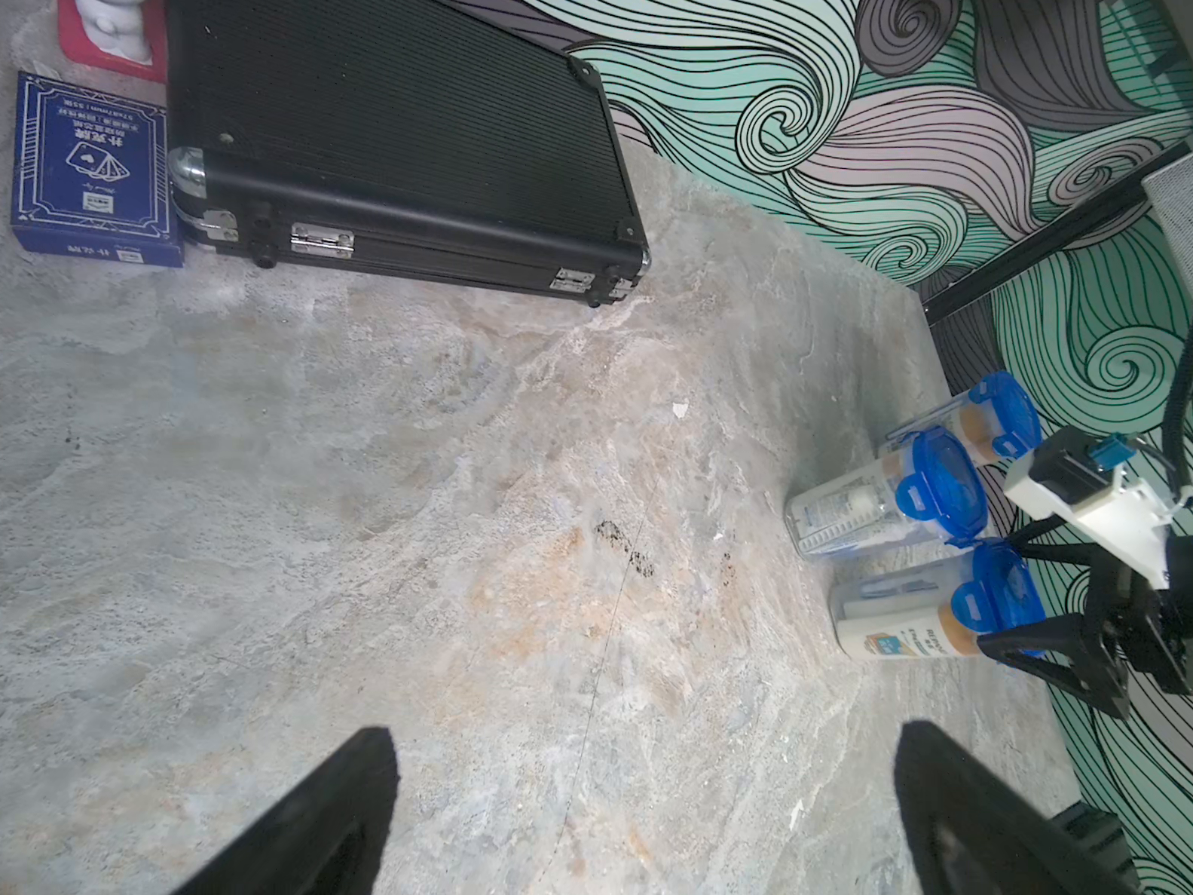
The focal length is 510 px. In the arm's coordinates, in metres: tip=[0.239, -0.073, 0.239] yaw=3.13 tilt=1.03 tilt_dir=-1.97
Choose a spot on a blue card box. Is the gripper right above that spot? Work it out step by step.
Blue card box: pixel (91, 172)
Where the gripper would land: (416, 722)
Offset right in the picture ≈ -0.211 m
Offset up in the picture ≈ 0.248 m
Picture right, in the arm's axes = (cos(yaw), sin(yaw)) = (cos(3.13), sin(3.13)) = (-1.000, 0.012)
Picture up, in the arm's axes = (-sin(yaw), cos(yaw)) = (-0.012, -1.000)
Move = offset right · picture right + offset up · picture up = -0.211 · (-1.000, 0.012) + 0.248 · (-0.012, -1.000) = (0.208, -0.251) m
New position = tip + move = (0.239, -0.073) + (0.208, -0.251) = (0.447, -0.324) m
Length of the move = √(0.208² + (-0.251)²) = 0.326 m
Lined up (within 0.02 m)? 0.326 ≥ 0.02, so no
